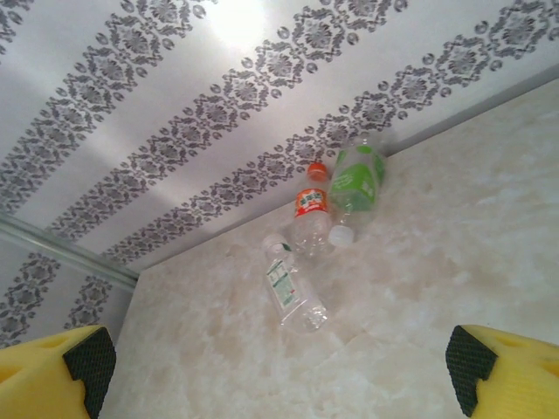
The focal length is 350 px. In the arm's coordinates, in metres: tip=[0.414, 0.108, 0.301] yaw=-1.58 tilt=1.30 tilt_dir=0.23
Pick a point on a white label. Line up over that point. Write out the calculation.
White label: at (286, 294)
Going straight down, the gripper lands: below the image
Gap right in the image: about -0.179 m
Gap up in the image: about 0.179 m
Image right, in the arm's axes = (cos(yaw), sin(yaw)) = (cos(-1.58), sin(-1.58)) = (-0.009, -1.000)
Image up, in the arm's axes = (-sin(yaw), cos(yaw)) = (1.000, -0.009)
Move = gap right * image right + gap up * image up = -0.179 * (-0.009, -1.000) + 0.179 * (1.000, -0.009) = (0.181, 0.177) m
Target = tip + move = (0.414, 0.108) + (0.181, 0.177) = (0.595, 0.285) m
Length of the move = sqrt(0.181^2 + 0.177^2) = 0.253 m
Lined up before the move (within 0.02 m)? 0.253 >= 0.02, so no
